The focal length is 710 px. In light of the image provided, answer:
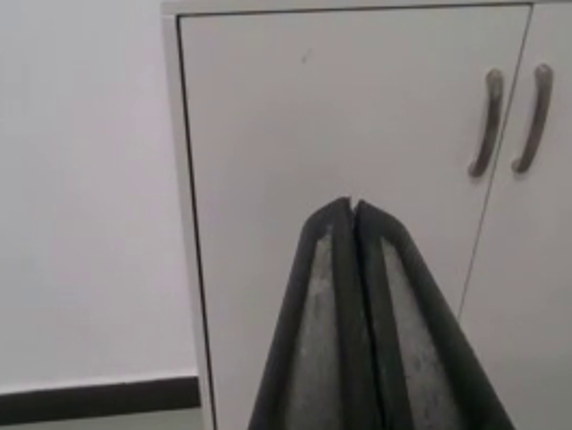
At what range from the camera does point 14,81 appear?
2.401 feet

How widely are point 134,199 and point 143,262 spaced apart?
0.317 ft

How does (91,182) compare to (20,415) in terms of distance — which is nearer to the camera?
(91,182)

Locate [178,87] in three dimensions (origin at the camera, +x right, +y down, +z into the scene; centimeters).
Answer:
(-6.8, -8.0, 45.5)

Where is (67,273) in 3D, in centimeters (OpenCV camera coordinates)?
(-27.3, 7.4, 89.0)

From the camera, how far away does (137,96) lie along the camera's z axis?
75.8cm

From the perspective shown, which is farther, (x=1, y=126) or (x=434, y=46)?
(x=1, y=126)

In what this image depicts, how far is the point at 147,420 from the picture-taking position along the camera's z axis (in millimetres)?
1047

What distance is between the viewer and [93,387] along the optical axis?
1.01 m

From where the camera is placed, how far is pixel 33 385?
1.00 m

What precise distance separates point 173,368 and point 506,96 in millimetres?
681

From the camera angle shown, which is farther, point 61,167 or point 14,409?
point 14,409

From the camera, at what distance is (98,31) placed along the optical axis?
2.336ft

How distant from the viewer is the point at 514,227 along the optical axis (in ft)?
1.94

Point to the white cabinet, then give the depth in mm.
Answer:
[473,160], 539 mm

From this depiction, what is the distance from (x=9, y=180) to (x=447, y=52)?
530 millimetres

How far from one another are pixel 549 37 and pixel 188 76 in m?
0.24

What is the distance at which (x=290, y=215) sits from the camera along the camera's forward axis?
541 mm
